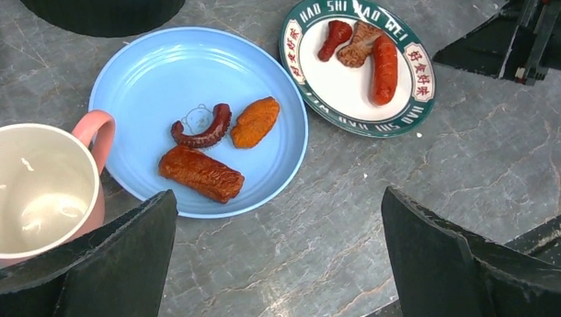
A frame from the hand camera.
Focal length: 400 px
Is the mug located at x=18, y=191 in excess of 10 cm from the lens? yes
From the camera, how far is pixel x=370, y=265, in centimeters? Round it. In camera coordinates, pixel x=370, y=265 has a depth of 39 cm.
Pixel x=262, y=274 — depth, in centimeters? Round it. The camera is separated from pixel x=262, y=274 by 35 cm.
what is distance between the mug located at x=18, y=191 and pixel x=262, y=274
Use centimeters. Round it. Taking depth into account, the mug located at x=18, y=191 and pixel x=262, y=274 are 20 cm apart.
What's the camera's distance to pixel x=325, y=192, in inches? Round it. The estimated depth of pixel x=325, y=192 from the camera is 16 in.
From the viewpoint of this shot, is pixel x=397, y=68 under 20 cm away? no
